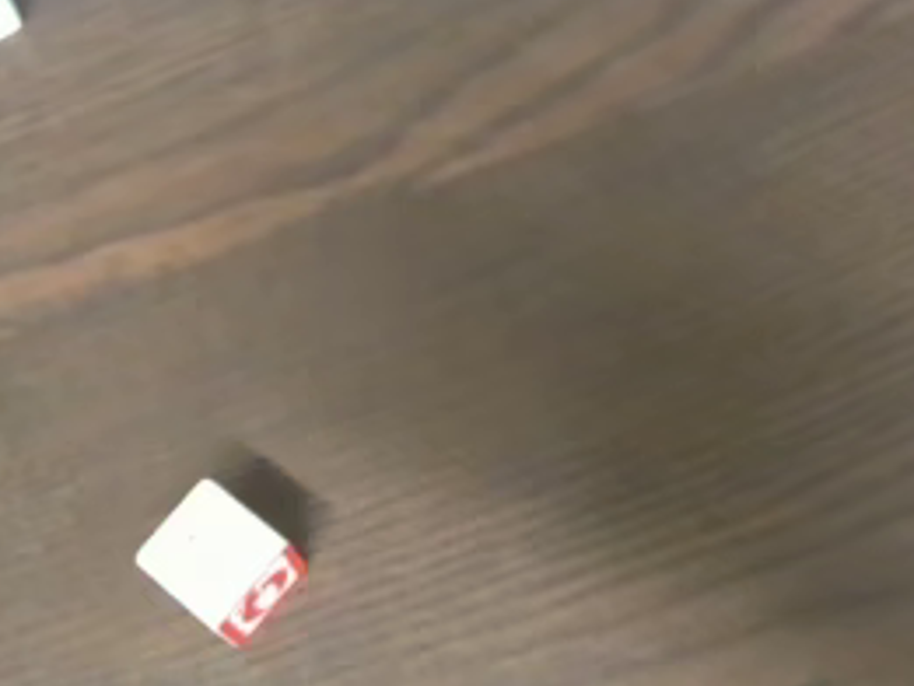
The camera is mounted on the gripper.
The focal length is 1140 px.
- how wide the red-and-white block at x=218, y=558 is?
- 0.038 meters
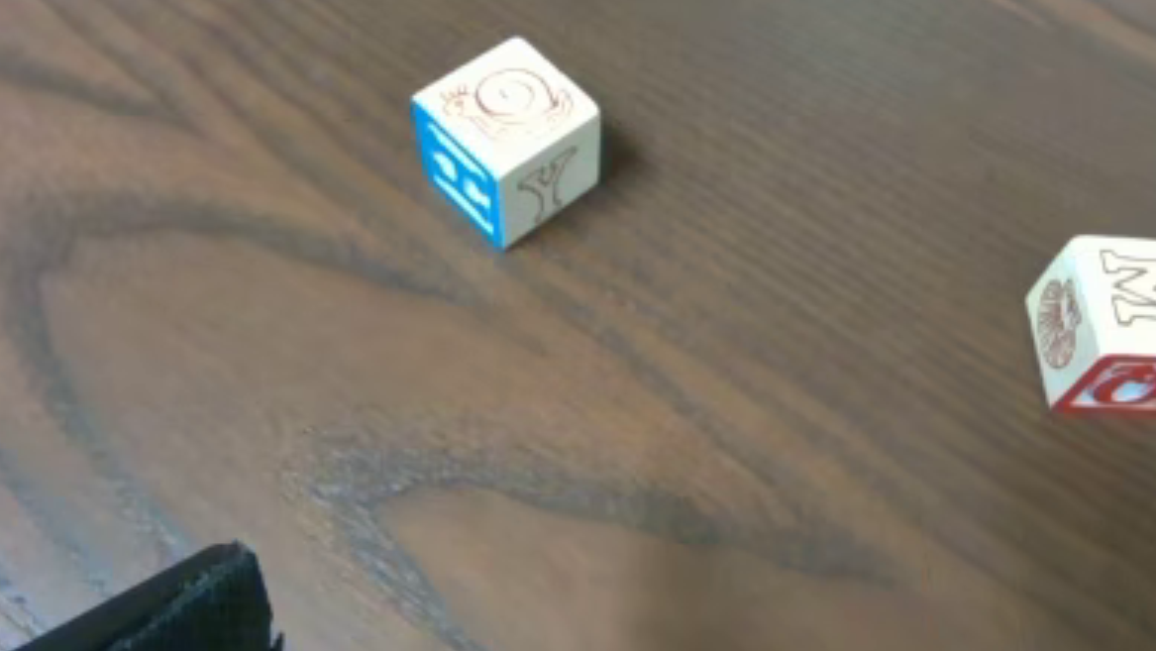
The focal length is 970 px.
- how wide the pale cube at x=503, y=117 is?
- 0.041 meters
